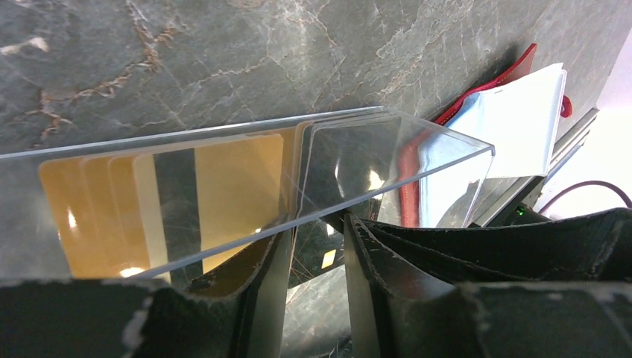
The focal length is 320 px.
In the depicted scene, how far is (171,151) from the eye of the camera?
0.111 meters

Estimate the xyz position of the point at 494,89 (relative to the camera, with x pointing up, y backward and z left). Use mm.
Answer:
(65, -229, -124)

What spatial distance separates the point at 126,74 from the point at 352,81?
9.5cm

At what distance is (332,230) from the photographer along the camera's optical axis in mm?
196

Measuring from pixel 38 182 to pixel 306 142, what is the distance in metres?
0.092

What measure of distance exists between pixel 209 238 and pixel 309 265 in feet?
0.291

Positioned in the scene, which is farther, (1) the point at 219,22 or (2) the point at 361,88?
(2) the point at 361,88

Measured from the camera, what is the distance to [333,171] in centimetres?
14.6

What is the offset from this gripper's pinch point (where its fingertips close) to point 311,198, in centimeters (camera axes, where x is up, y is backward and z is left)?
(1.1, 0.9, 0.2)

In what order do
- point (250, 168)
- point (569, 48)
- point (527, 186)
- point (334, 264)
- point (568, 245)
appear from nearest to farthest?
point (568, 245)
point (250, 168)
point (334, 264)
point (569, 48)
point (527, 186)

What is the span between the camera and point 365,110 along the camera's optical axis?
0.169 meters

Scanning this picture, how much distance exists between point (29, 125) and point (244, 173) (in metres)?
0.064

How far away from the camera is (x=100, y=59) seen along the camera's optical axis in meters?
0.088

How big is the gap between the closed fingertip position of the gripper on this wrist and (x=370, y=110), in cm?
6.6

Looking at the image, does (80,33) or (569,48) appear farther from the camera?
(569,48)

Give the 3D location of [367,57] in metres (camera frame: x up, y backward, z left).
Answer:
(0.058, -0.152, -0.022)

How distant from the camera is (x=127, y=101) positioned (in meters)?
0.097

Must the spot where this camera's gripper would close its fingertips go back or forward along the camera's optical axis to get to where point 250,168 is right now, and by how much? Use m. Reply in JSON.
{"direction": "back", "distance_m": 0.022}

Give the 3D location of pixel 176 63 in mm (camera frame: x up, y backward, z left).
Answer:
(37, -101, 46)

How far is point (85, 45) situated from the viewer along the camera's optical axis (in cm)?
8.5

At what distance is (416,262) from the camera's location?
12.1 centimetres

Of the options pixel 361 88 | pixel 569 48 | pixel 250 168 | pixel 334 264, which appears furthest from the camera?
pixel 569 48

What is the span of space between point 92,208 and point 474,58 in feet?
0.750

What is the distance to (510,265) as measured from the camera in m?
0.095

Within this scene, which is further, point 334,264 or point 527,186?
point 527,186

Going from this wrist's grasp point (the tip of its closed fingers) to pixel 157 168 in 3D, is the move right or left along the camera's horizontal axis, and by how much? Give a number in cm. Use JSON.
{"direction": "left", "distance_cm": 5.3}

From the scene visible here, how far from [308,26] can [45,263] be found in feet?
0.400
